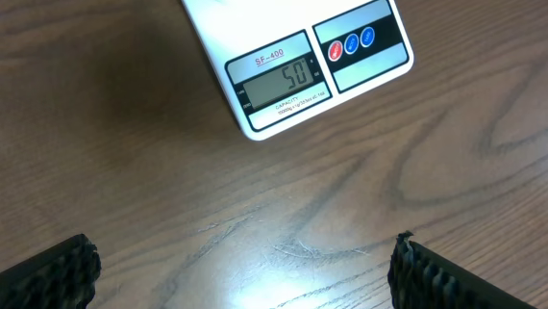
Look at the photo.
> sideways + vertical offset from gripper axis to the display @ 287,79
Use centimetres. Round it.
right 3 / up 2
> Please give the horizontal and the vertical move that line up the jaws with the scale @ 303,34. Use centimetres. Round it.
right 4 / up 5
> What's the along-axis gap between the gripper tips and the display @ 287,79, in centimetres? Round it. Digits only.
16
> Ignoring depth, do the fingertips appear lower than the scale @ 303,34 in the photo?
yes
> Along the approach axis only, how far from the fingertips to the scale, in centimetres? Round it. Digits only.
17
